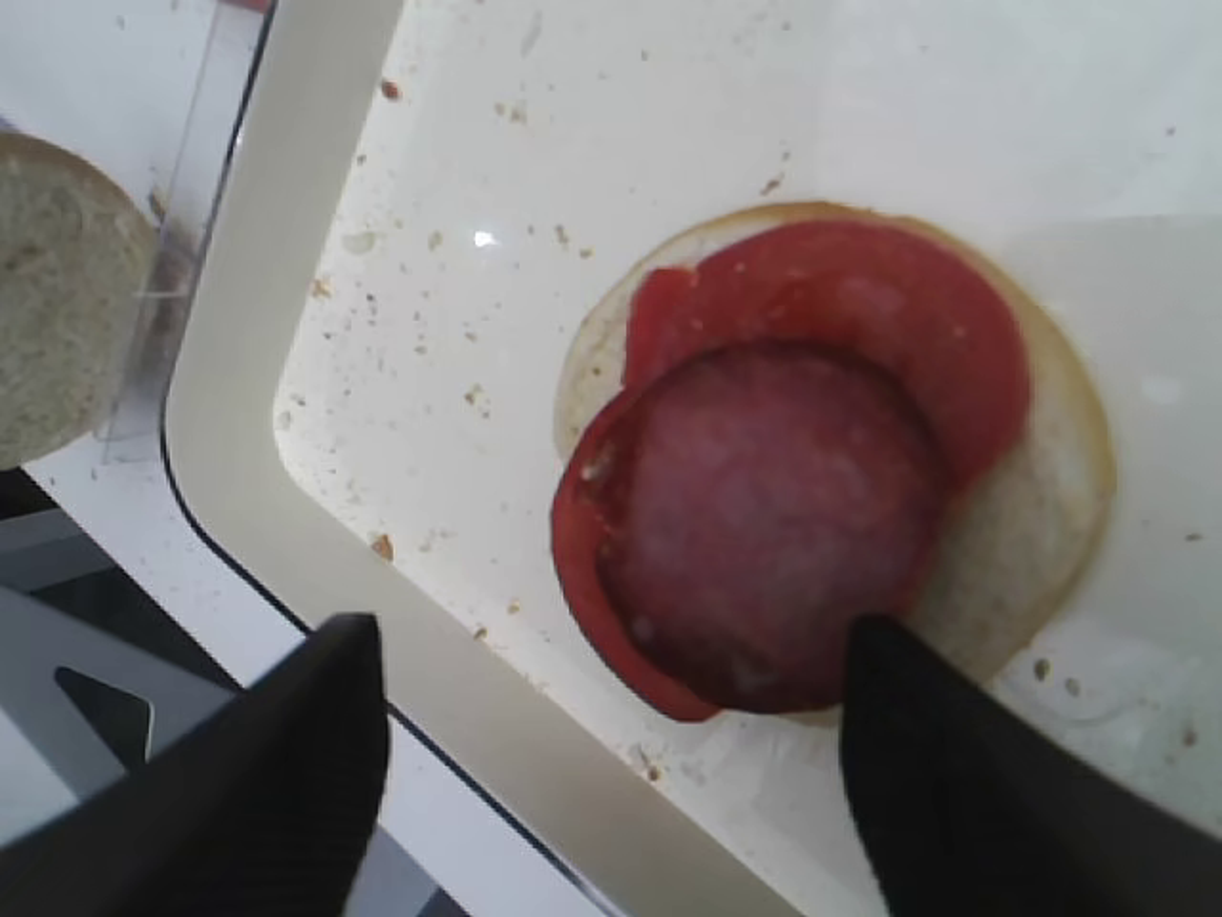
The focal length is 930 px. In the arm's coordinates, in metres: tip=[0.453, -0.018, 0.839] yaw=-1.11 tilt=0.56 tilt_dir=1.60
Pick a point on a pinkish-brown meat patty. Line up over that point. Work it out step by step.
Pinkish-brown meat patty: at (774, 516)
Where the gripper would land: (708, 617)
Offset right in the picture ~ 0.011 m
Offset up in the picture ~ 0.017 m
Picture right, in the arm's axes = (cos(yaw), sin(yaw)) = (cos(-1.11), sin(-1.11)) = (0.445, -0.896)
Picture up, in the arm's axes = (-sin(yaw), cos(yaw)) = (0.896, 0.445)
Move = offset right * picture right + offset up * picture up = 0.011 * (0.445, -0.896) + 0.017 * (0.896, 0.445) = (0.020, -0.002) m
Goal = tip + move = (0.453, -0.018) + (0.020, -0.002) = (0.473, -0.020) m
Distance to move = sqrt(0.020**2 + (-0.002)**2) = 0.02010 m
Lined up before the move (within 0.02 m)? 0.02010 >= 0.02, so no
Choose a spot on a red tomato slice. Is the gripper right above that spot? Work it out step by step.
Red tomato slice: at (898, 304)
Where the gripper would land: (708, 617)
Offset right in the picture ~ 0.024 m
Offset up in the picture ~ 0.048 m
Picture right, in the arm's axes = (cos(yaw), sin(yaw)) = (cos(-1.11), sin(-1.11)) = (0.445, -0.896)
Picture up, in the arm's axes = (-sin(yaw), cos(yaw)) = (0.896, 0.445)
Move = offset right * picture right + offset up * picture up = 0.024 * (0.445, -0.896) + 0.048 * (0.896, 0.445) = (0.054, 0.000) m
Goal = tip + move = (0.453, -0.018) + (0.054, 0.000) = (0.507, -0.018) m
Distance to move = sqrt(0.054**2 + 0.000**2) = 0.054 m
Lined up (within 0.02 m)? 0.054 >= 0.02, so no
